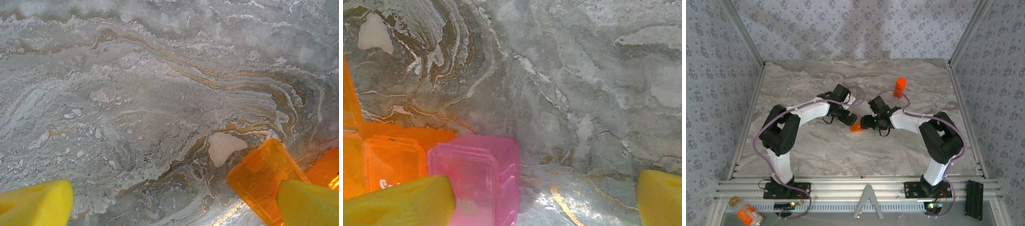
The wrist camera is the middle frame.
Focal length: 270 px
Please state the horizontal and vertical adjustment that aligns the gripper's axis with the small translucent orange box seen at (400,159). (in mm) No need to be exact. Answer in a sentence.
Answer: Adjust 54 millimeters to the left and 1 millimeter up.
